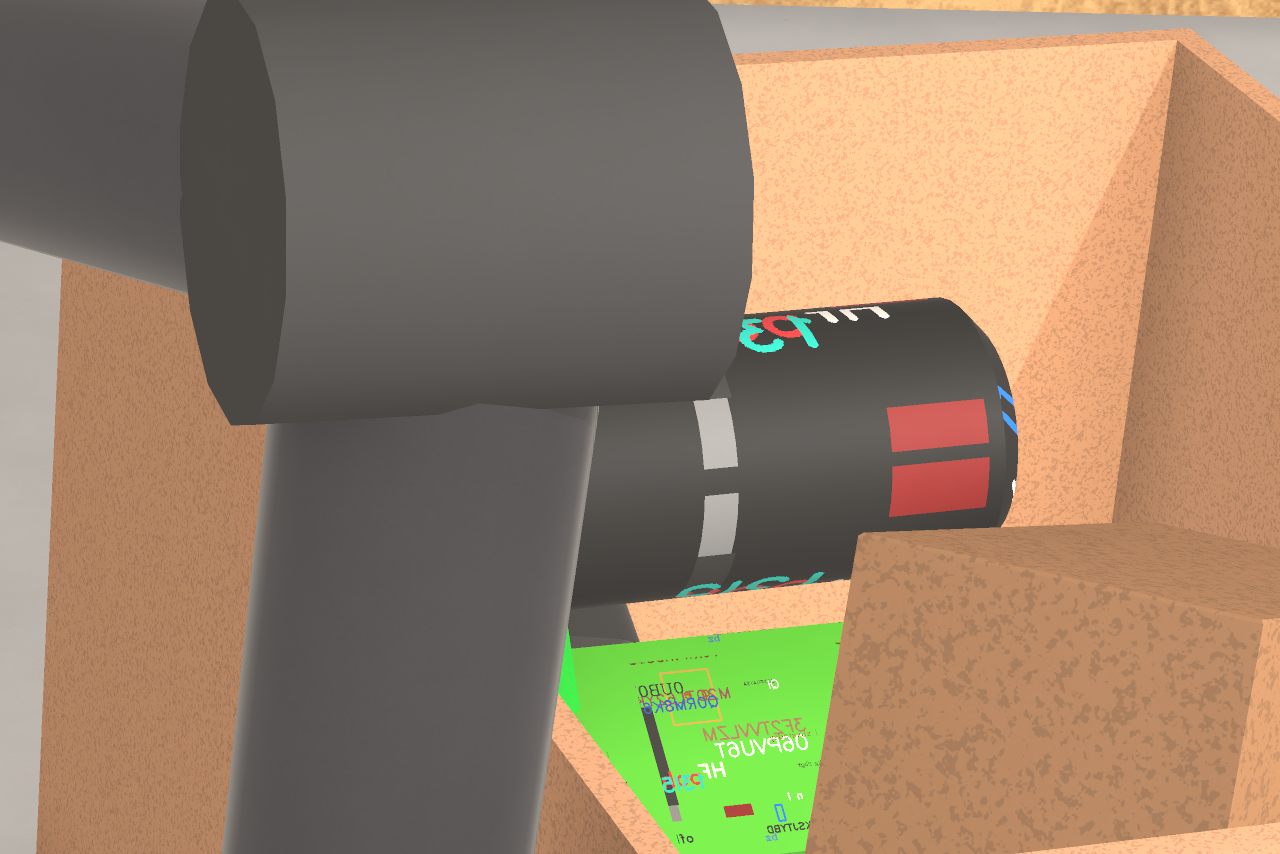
| camera-nearest of the point at <233, 724> and the point at <384, 210> | point at <384, 210> |
| depth difference (the point at <845, 602> farther than the point at <577, 592>) (feet) | 0.6 |
| the point at <83, 479> camera distance (feet) | 4.2 |
| the point at <1006, 695> depth (from camera) (feet) | 3.6 |
